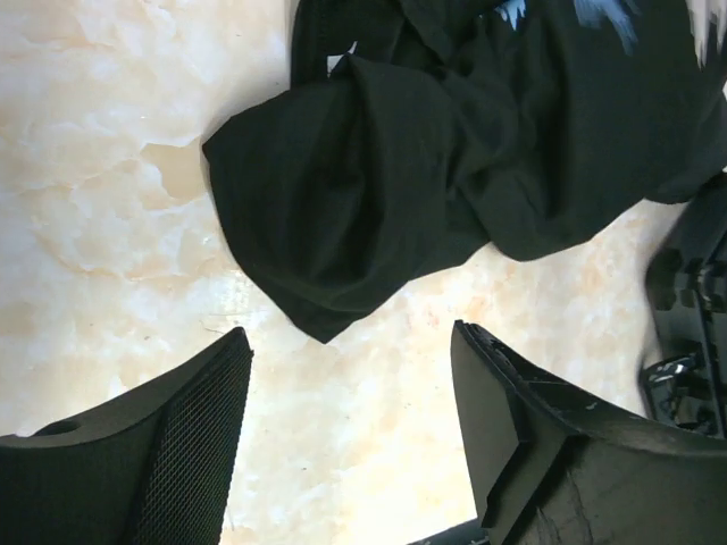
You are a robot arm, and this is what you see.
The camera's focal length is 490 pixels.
[request] Does the camera see pixel (294, 340) from a shorter distance than pixel (433, 416)? True or false?
[reply] True.
[request] Find the distance between pixel (333, 370) and the camera. Tell me briefly.
[reply] Close to 0.298 metres.
[request] Estimate the camera's range to pixel (561, 98). Tell me briefly.
[reply] Pixel (561, 98) sits about 0.327 metres away.
[request] depth of pixel (640, 103)
Tell me briefly.
[reply] Estimated at 0.349 metres.
[request] Of pixel (600, 432) and pixel (348, 279), which one is farther from the camera? Tell me briefly.
[reply] Pixel (348, 279) is deeper.
